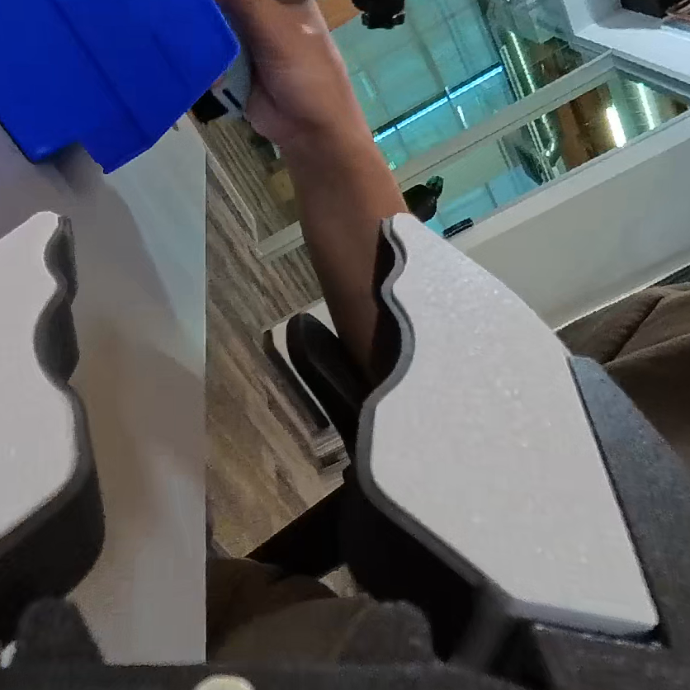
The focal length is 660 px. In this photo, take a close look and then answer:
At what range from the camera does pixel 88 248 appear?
27.7cm

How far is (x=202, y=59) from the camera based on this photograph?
23.6cm

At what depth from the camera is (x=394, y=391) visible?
88mm

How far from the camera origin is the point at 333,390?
0.419 metres

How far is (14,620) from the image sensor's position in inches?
2.64

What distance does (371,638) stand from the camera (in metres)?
0.064

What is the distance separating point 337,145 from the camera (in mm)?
375
